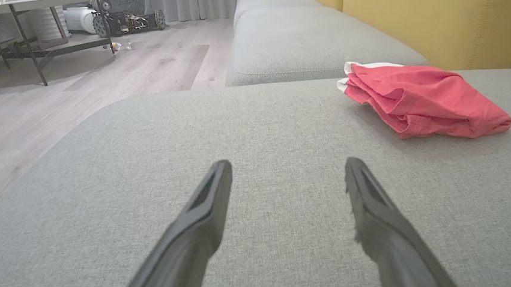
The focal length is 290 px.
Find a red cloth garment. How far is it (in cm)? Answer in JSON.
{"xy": [423, 100], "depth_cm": 31.4}
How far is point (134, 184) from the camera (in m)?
0.306
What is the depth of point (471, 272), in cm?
22.6
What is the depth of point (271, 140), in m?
0.359
